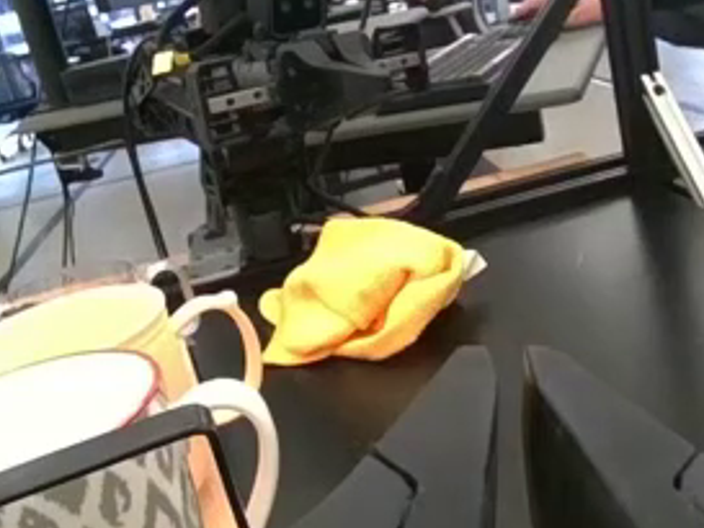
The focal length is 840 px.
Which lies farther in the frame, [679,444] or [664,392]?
[664,392]

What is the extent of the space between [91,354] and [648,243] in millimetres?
461

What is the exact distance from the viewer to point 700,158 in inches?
27.17

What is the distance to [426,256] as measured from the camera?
57.9 centimetres

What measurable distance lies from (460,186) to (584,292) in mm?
221

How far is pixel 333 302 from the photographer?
58.5cm

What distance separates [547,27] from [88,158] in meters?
0.78

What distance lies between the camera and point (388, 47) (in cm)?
64.2

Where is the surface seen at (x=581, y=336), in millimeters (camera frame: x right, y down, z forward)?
(145, 45, 514)

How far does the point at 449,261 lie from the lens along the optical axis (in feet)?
1.91

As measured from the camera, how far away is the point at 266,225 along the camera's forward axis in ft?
2.45

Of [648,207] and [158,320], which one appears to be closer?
[158,320]

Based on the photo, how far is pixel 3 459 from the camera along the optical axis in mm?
223

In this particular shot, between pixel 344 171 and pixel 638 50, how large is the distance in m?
0.44

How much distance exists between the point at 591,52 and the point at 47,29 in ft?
2.52

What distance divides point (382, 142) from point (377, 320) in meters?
0.48

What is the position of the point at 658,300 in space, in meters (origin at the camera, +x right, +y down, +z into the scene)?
(0.201, 0.024, 0.531)

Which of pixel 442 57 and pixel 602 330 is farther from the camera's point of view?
pixel 442 57

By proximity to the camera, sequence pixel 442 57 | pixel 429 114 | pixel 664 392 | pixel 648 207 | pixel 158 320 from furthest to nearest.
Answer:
pixel 442 57 → pixel 429 114 → pixel 648 207 → pixel 664 392 → pixel 158 320

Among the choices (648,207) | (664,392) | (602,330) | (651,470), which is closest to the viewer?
(651,470)

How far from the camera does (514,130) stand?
3.185 feet

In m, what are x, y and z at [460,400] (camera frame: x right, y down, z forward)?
(0.011, 0.014, 0.087)

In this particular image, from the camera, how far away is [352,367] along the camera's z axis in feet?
1.85
